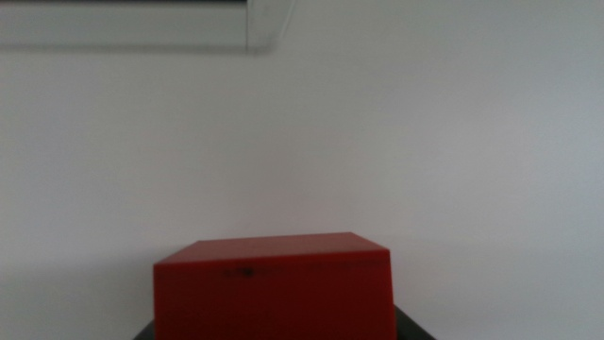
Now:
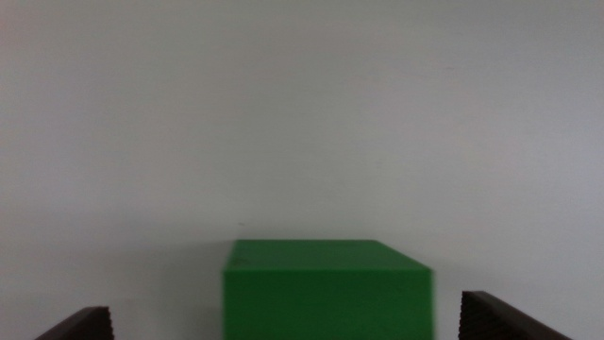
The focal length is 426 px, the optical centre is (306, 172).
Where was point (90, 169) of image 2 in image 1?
out of view
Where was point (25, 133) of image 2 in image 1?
out of view
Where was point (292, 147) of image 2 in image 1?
out of view
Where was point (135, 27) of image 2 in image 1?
out of view
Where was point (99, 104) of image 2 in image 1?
out of view
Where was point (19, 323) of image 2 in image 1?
out of view
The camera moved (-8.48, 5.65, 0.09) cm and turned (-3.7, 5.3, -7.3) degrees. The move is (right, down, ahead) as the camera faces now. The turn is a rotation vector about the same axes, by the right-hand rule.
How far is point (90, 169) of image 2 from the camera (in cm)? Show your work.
Same point in image 1: out of view, so can't triangulate
Depth: about 15.1 cm
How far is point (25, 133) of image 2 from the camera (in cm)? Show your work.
Same point in image 1: out of view, so can't triangulate
Depth: about 15.0 cm
